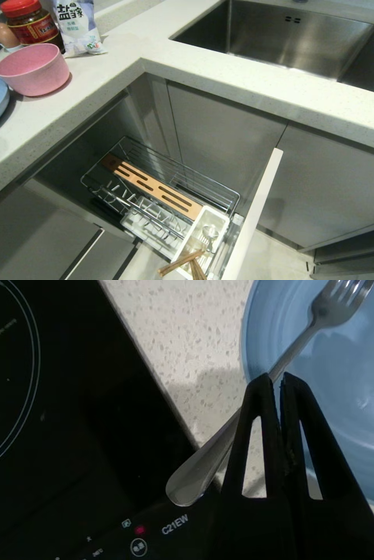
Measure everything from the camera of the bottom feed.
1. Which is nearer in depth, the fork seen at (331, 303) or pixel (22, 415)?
the fork seen at (331, 303)
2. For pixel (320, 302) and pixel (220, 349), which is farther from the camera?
pixel (220, 349)
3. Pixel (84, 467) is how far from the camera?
27.1 cm
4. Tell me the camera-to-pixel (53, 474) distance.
27.9 cm
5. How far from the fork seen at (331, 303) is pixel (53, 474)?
22.4 cm
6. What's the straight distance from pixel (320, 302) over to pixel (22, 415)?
23.0 cm
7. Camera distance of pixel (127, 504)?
25.9 cm
